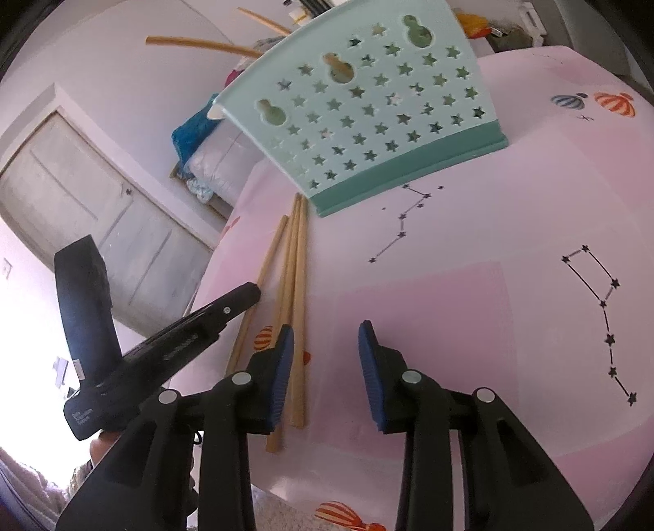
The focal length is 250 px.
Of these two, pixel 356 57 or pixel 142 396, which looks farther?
pixel 356 57

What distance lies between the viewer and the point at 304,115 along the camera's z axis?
0.153m

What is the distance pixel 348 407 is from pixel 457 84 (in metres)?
0.204

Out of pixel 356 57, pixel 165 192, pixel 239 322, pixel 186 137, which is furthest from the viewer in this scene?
pixel 165 192

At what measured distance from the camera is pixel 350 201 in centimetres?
20.7

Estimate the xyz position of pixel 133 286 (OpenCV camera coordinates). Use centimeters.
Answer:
(-129.2, 11.3, 134.3)

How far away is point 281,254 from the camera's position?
23.2 centimetres

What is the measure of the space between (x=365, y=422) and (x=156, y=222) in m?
1.879

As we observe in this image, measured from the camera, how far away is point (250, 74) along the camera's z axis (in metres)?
0.127

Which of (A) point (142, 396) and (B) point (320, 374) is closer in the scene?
(A) point (142, 396)

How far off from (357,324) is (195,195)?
5.377ft

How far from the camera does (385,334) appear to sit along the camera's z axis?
124 mm

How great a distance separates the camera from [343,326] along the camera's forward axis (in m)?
0.143

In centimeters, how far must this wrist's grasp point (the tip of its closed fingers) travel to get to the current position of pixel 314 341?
2.2

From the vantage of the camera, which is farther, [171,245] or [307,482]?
[171,245]

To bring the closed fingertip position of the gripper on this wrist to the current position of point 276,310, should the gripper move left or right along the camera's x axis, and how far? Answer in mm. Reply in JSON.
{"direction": "left", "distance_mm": 37}

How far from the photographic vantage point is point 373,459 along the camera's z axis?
0.283 feet

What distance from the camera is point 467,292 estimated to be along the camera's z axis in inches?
4.23

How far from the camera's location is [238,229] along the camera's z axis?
0.347 metres

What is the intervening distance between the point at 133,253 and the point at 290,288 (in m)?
1.731

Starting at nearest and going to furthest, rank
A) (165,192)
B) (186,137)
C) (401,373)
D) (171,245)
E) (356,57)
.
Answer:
(401,373) → (356,57) → (186,137) → (165,192) → (171,245)

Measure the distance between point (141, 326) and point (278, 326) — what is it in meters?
1.724

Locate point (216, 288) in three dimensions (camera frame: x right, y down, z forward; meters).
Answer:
(-0.129, 0.022, 0.282)

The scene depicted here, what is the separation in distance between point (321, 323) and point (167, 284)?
1781 millimetres

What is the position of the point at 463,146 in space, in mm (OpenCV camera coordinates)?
(103, -91, 149)

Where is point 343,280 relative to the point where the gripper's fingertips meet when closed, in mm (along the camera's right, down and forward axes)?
(11, -29, 36)

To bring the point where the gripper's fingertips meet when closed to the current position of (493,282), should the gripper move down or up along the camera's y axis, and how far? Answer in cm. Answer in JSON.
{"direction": "up", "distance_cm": 3.0}
